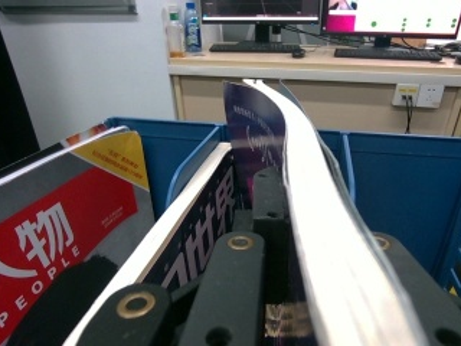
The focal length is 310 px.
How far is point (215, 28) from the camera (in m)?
1.770
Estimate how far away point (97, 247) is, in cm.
20.3
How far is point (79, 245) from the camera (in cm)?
18.8
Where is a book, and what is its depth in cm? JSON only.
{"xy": [59, 214], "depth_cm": 17.4}
